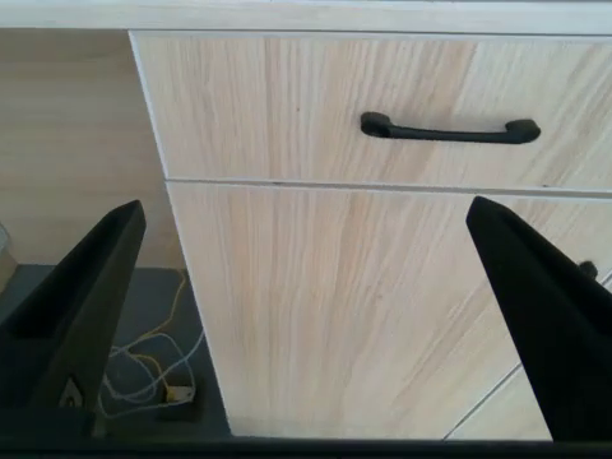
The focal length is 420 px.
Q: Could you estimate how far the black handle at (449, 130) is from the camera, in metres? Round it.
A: About 0.35 metres
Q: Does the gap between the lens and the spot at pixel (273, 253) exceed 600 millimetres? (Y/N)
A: N
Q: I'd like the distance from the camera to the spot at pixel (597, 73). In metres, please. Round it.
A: About 0.32 metres
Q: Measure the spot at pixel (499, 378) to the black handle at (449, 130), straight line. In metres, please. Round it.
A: About 0.63 metres
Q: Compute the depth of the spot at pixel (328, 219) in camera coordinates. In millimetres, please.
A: About 426 millimetres
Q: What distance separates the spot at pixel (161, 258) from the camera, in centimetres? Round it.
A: About 123 centimetres
